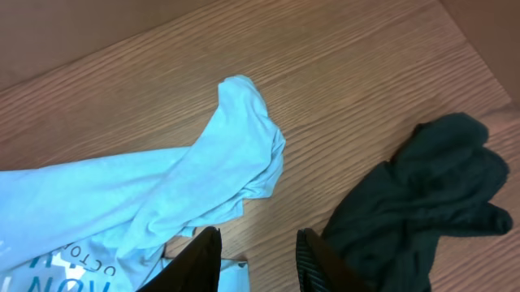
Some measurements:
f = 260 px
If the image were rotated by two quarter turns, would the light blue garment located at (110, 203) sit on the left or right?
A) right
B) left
A
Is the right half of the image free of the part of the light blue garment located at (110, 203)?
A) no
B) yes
B
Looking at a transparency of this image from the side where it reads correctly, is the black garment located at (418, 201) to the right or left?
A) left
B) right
B
